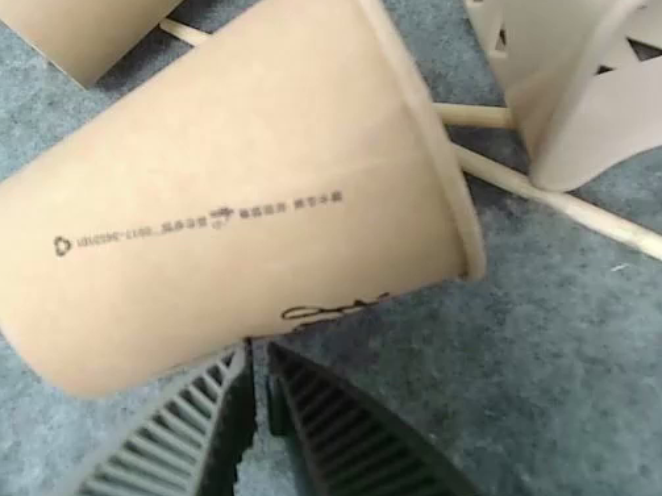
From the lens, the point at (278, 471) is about 0.138m away.
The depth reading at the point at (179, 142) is 0.102m.
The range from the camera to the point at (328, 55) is 0.095m.
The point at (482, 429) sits 0.137m from the camera.
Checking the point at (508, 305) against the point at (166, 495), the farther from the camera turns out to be the point at (508, 305).
